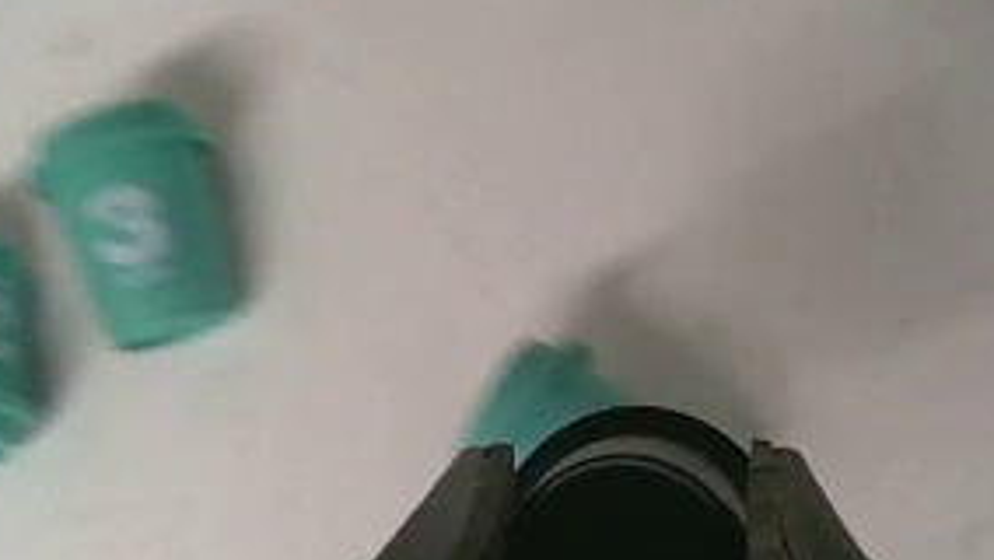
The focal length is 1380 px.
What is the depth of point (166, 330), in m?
0.26
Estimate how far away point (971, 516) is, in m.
0.23
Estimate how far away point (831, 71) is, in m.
0.25
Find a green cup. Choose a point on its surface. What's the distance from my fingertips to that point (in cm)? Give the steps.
Where the fingertips would meet: pixel (577, 493), depth ≈ 14.9 cm
Green cup: pixel (124, 176), depth ≈ 26.0 cm
Forward = object depth - fingertip depth = 26.0 - 14.9 = 11.1 cm
Right of the fingertips ≈ -9.0 cm
Down from the fingertips ≈ -4.6 cm
Distance = √(forward² + right² + down²) = √(11.1² + (-9.0)² + (-4.6)²) = 15.0 cm
